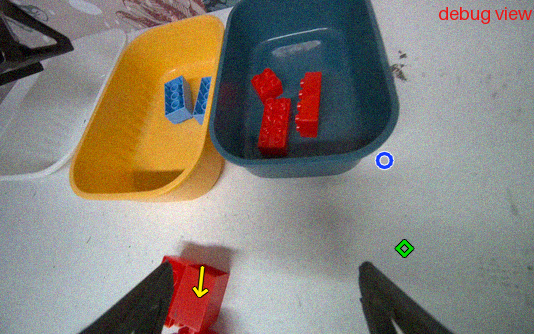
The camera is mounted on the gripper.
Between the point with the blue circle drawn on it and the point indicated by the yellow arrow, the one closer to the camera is the point indicated by the yellow arrow.
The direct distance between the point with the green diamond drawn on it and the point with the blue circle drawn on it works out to 8 centimeters.
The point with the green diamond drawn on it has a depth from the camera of 16 centimeters.
